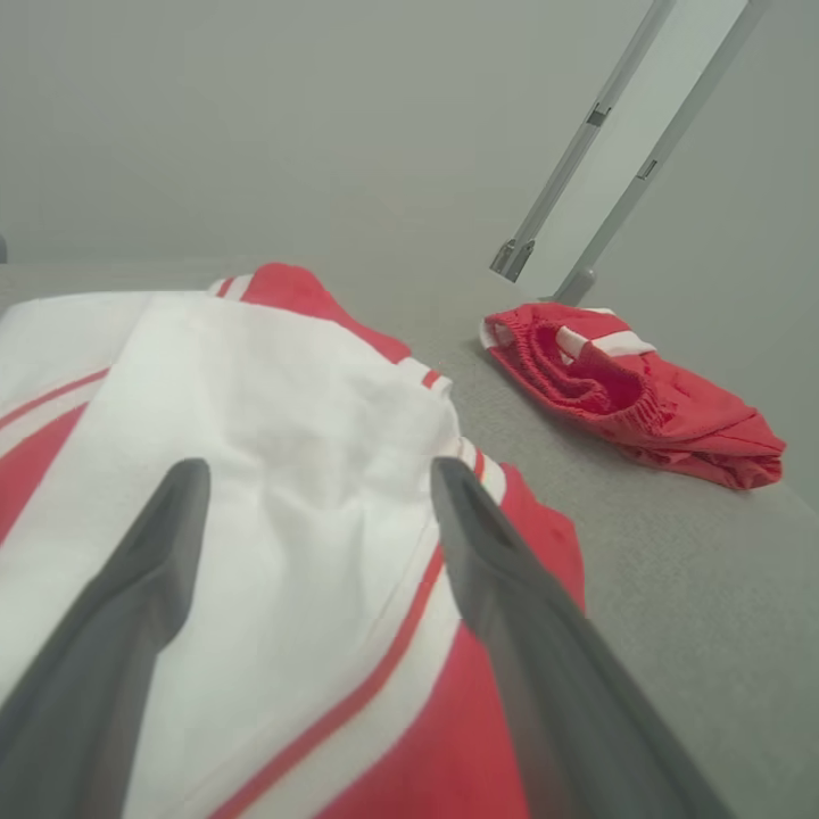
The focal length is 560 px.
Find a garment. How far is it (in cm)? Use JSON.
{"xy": [680, 424], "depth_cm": 31.1}
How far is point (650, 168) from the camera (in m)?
0.882
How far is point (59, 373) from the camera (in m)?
0.125
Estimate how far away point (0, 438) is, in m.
0.112
